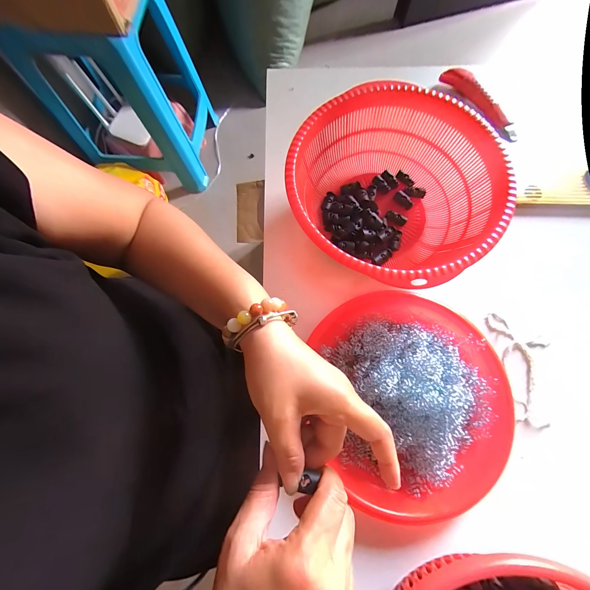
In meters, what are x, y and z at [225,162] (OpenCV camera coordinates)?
(-0.263, -0.501, 1.002)

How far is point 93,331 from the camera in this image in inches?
6.56

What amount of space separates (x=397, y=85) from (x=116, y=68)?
56.7cm

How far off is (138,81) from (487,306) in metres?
0.798

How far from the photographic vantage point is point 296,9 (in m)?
0.879

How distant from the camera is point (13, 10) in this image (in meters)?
0.445

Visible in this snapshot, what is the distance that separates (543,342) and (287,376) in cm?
33.8

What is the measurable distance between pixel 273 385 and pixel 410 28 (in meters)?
1.762

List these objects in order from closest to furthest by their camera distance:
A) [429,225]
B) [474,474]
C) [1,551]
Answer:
[1,551] → [474,474] → [429,225]

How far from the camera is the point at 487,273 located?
34.2cm

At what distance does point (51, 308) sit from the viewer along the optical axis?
0.146m

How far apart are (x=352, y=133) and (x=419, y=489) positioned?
16.68 inches

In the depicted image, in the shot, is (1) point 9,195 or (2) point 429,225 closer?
(1) point 9,195

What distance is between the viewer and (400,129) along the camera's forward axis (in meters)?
0.349

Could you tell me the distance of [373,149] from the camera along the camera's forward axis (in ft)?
1.213

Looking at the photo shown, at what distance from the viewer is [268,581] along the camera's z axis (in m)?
0.142

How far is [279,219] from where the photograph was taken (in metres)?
0.365

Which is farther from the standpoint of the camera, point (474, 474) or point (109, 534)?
point (474, 474)

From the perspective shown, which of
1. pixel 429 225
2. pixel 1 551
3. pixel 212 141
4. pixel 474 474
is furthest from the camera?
pixel 212 141

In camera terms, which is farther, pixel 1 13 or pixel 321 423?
pixel 1 13

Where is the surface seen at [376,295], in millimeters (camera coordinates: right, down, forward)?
(97, 1, 315)

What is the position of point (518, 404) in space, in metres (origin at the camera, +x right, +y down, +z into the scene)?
(0.255, 0.125, 0.302)

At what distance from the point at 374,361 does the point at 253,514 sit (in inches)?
7.12
